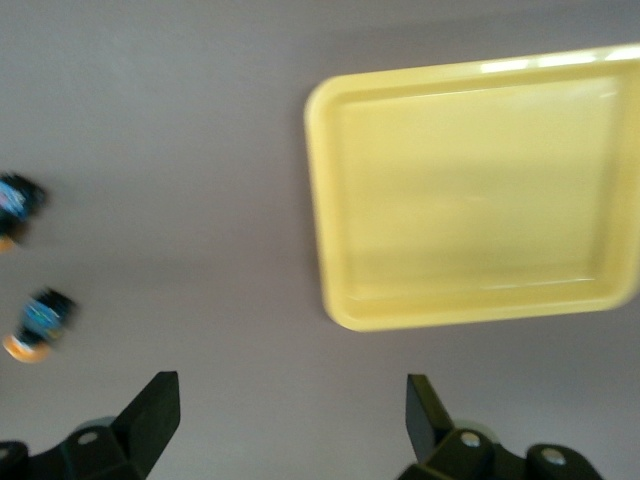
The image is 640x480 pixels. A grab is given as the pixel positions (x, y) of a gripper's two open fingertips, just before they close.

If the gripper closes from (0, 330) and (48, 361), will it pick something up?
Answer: No

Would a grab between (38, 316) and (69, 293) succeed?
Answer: No

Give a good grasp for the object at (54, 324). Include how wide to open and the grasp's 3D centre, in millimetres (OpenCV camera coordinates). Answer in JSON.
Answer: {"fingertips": [[16, 308], [73, 335]], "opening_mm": 69, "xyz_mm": [-326, 95, 451]}

